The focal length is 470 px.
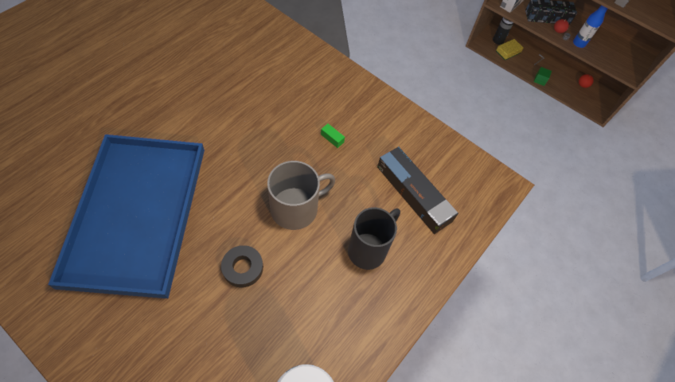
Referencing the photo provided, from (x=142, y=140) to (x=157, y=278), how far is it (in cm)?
27.9

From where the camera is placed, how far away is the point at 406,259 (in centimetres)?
85.2

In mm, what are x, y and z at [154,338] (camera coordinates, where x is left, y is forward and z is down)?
(294, 753, 237)

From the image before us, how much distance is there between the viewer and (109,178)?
88.3cm

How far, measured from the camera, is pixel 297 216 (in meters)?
0.817

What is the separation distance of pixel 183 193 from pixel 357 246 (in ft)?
1.145

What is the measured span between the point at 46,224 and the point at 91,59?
1.307 ft

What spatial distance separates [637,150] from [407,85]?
1.125m

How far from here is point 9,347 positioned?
1585 millimetres

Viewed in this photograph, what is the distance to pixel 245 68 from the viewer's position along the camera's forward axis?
104.7cm

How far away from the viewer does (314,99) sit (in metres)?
1.018

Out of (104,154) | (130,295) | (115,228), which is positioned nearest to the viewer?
(130,295)

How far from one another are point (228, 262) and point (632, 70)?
207.2 cm

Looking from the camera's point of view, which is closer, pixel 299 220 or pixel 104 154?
pixel 299 220

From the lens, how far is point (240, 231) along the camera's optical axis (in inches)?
33.65

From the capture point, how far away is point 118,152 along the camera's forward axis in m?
0.913

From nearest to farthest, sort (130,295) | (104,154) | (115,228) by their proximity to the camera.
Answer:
(130,295)
(115,228)
(104,154)

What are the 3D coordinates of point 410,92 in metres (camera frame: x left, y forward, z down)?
(-0.354, 2.277, -0.478)

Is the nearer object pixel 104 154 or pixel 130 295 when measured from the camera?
pixel 130 295

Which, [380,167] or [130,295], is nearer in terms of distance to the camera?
[130,295]

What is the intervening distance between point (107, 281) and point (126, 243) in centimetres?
7.1

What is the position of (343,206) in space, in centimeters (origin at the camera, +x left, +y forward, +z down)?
(-1.1, 89.5, 3.0)

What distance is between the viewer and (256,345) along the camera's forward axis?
0.759 metres
